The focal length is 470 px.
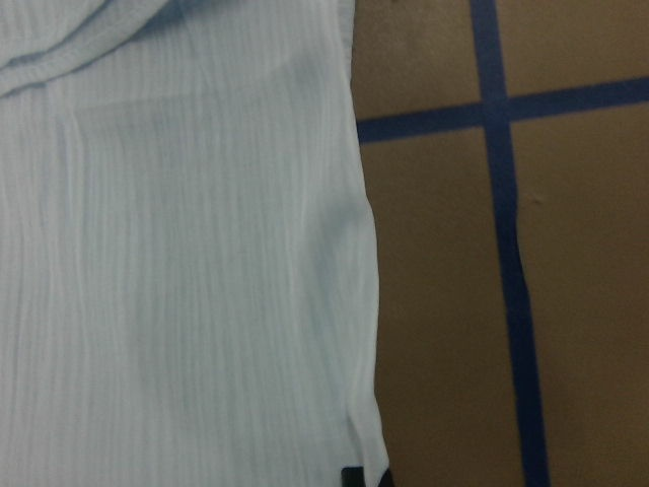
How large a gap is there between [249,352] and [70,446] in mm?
89

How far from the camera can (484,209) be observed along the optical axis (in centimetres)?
18.5

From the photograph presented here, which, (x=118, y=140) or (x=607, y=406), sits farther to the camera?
(x=118, y=140)

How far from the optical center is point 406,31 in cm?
18.9

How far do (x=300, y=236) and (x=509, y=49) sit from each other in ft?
0.362

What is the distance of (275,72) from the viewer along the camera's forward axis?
189mm

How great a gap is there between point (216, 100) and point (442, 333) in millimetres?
132

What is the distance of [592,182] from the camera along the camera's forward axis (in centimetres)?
18.0

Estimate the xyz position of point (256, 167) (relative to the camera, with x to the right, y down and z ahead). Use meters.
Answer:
(-0.028, -0.030, 0.191)

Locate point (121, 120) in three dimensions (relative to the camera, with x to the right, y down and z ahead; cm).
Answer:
(-8.6, -5.1, 19.8)

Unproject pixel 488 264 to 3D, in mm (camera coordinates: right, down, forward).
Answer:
(64, 9, 184)

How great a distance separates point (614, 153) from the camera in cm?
17.9

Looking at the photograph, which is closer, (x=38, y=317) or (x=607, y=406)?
(x=607, y=406)

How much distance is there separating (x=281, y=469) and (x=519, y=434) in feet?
0.310

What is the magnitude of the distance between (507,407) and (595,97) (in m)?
0.125

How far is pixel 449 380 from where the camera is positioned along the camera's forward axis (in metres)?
0.186

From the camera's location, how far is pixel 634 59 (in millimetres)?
179

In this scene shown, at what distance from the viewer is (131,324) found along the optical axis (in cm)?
19.6

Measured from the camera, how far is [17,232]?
203mm

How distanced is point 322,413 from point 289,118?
118mm
